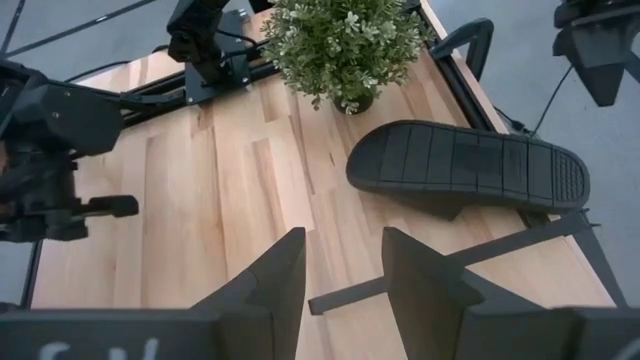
the textured footbed at <423, 158> broader than 200 mm

no

